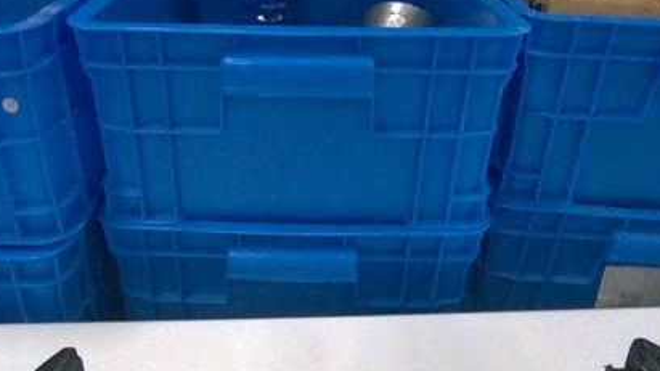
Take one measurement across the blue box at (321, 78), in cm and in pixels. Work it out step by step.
Physical size ≈ 29.1 cm
Edges: (89, 74), (507, 82)
Size in the image = √((507 - 89)² + (82 - 74)²) = 418 px
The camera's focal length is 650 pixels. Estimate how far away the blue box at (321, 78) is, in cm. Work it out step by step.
Distance from the camera = focal length × physical size / size in the image = 650 × 29.1 / 418 = 45.3 cm
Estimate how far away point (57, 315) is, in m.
0.510
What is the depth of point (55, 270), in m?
0.485
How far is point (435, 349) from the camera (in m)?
0.469
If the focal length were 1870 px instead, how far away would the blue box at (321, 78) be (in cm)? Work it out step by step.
Distance from the camera = focal length × physical size / size in the image = 1870 × 29.1 / 418 = 130.2 cm
